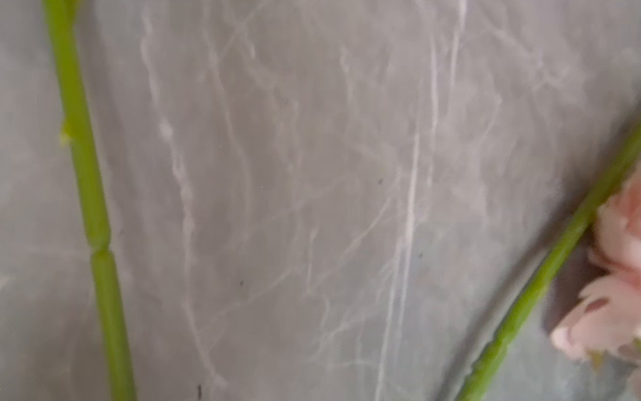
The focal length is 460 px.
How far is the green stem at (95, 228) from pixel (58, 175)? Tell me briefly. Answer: I get 0.013 meters.
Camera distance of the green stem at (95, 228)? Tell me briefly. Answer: 0.094 meters or so.
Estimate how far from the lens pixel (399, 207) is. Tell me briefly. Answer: Around 0.141 meters.
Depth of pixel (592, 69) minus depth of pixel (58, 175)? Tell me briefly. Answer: Roughly 0.094 meters farther from the camera.
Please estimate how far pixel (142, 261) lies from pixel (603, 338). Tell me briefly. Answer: About 0.135 meters apart.
